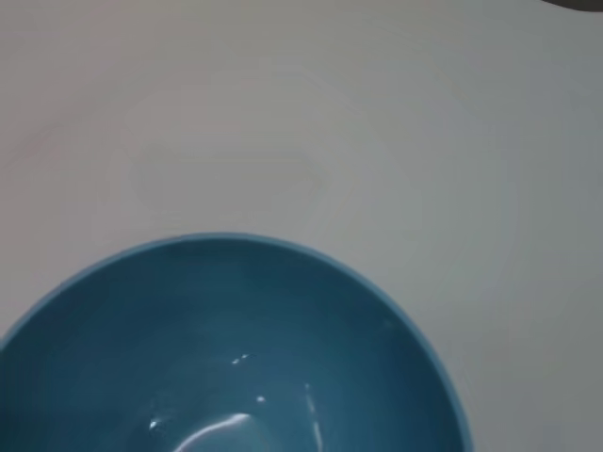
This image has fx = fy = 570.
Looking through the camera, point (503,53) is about 0.413 m away.
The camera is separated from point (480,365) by 0.261 m.
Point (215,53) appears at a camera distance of 0.390 m.
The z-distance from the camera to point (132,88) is 0.362 m.
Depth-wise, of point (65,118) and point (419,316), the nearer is point (419,316).
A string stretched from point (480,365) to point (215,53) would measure 0.264 m.
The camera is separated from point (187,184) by 0.316 m.
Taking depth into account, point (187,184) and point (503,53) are 0.250 m apart.
